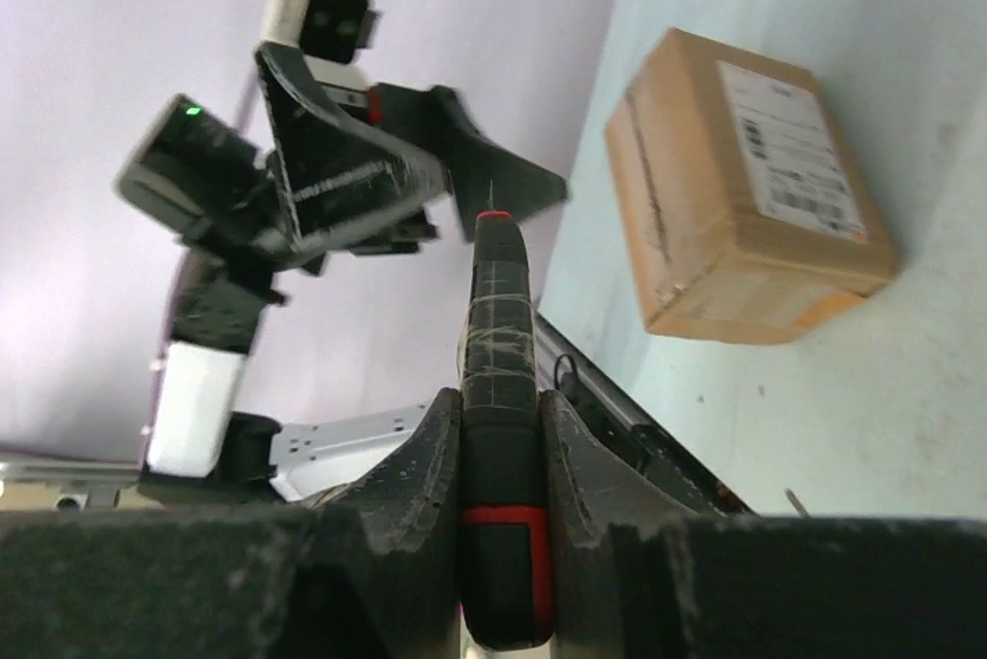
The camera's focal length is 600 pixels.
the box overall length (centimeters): 21.0
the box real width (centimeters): 14.8
